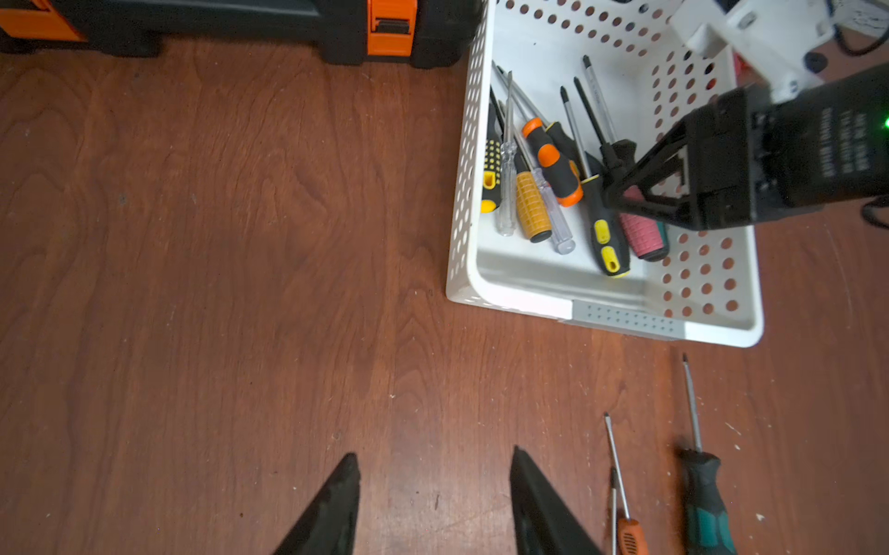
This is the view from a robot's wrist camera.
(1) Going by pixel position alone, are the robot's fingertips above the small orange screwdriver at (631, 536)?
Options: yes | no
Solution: yes
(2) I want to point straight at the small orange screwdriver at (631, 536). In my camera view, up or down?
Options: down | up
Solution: down
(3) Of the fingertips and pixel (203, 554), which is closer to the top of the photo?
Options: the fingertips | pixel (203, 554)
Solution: the fingertips
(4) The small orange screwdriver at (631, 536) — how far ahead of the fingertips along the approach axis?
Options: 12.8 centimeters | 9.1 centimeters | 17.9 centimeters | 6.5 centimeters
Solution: 6.5 centimeters
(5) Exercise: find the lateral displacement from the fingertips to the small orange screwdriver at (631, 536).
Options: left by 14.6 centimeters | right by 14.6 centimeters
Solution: right by 14.6 centimeters
